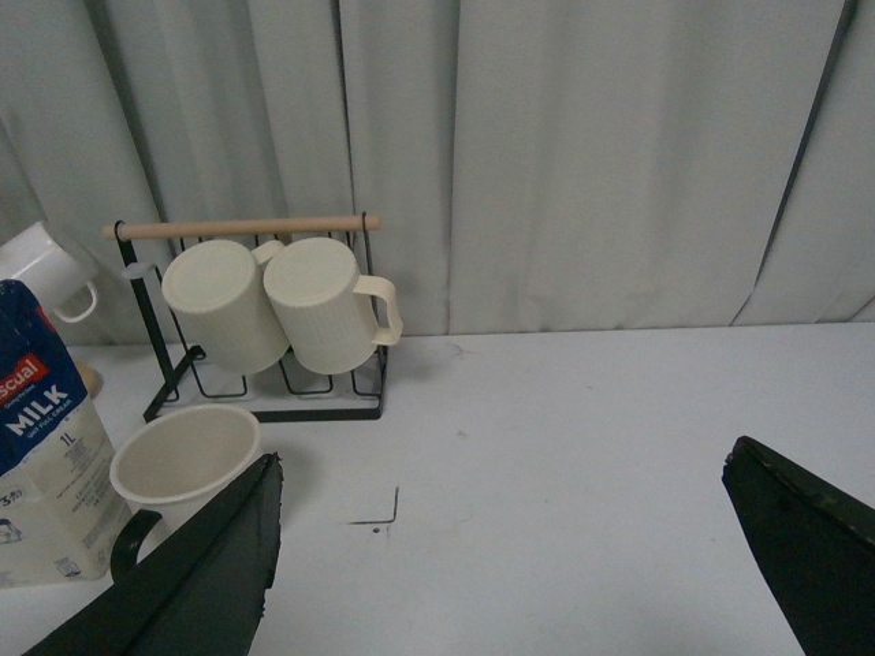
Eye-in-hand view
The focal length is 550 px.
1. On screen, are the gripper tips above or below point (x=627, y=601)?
above
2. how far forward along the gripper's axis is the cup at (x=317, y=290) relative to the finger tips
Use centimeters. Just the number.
30.8
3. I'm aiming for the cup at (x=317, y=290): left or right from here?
left
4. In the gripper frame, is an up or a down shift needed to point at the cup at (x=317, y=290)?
down
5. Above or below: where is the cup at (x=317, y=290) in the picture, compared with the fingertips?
above
